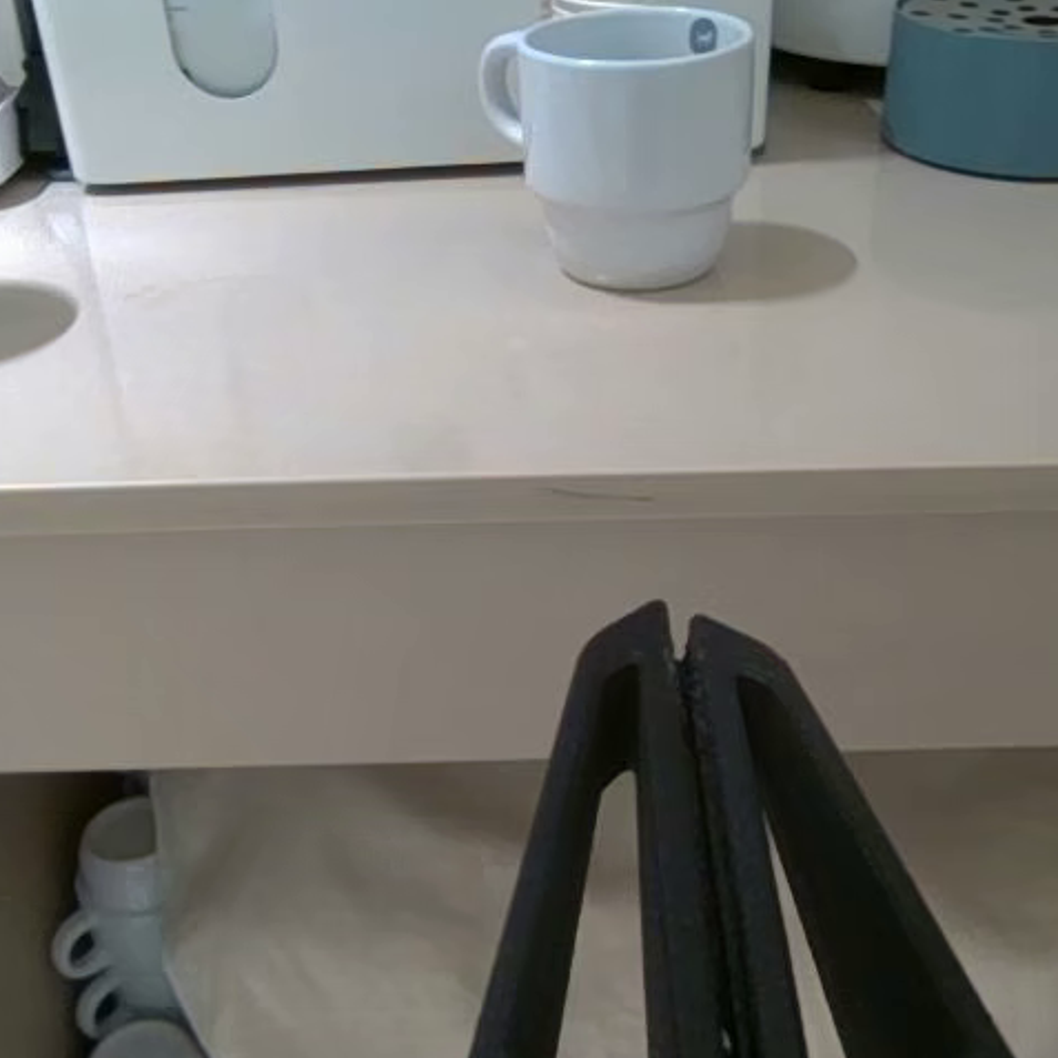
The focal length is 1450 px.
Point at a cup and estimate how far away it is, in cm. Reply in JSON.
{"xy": [615, 87], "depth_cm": 43.6}
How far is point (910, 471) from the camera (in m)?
0.39
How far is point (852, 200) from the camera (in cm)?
55.5
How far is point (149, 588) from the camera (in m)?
0.41
